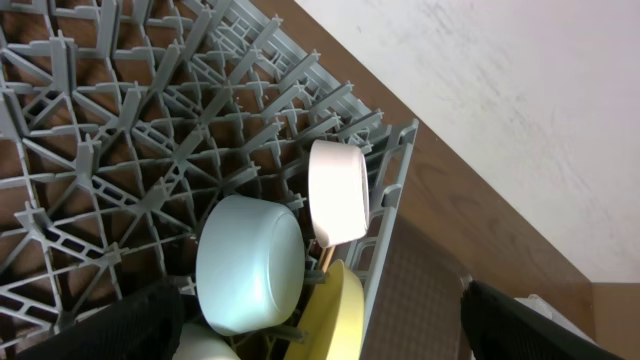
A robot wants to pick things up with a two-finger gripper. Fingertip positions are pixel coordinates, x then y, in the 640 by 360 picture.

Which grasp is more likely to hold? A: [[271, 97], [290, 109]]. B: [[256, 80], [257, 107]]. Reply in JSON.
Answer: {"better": "A", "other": "misses"}

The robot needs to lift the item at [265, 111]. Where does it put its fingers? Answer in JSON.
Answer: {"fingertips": [[281, 86], [282, 113]]}

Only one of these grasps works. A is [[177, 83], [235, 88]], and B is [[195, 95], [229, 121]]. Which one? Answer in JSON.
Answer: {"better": "B", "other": "slips"}

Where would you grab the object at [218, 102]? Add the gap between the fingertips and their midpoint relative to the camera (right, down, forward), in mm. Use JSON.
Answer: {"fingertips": [[198, 99], [225, 120]], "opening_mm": 33, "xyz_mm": [-117, -75, 345]}

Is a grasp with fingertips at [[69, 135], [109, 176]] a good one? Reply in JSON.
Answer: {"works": true}

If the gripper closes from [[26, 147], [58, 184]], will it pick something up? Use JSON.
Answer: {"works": false, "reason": "misses"}

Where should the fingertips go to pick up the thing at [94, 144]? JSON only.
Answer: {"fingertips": [[79, 138], [105, 172]]}

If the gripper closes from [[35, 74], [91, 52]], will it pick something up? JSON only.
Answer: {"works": true}

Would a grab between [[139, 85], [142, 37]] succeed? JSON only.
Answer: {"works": false, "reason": "misses"}

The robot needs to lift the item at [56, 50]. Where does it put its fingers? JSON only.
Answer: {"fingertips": [[46, 38], [80, 87]]}

